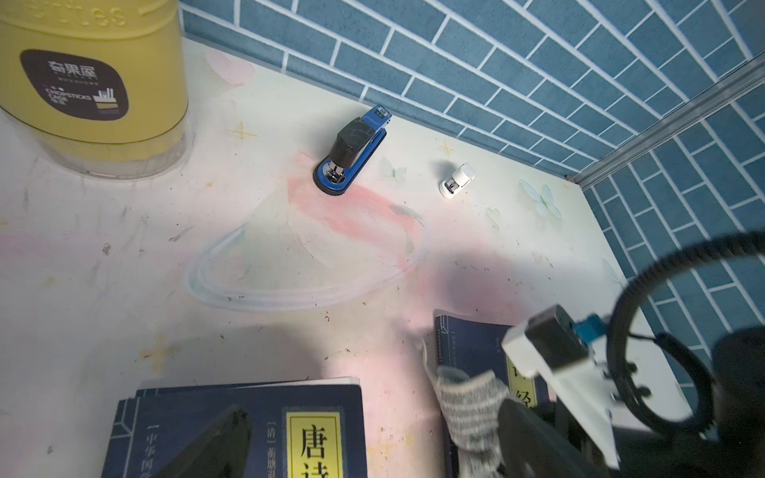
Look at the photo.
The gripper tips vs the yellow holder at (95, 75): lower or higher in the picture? lower
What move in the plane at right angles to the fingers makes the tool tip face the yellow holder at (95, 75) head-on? left 15.4 cm; up 10.5 cm
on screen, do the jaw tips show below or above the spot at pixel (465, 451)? above
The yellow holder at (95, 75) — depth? roughly 14.9 cm
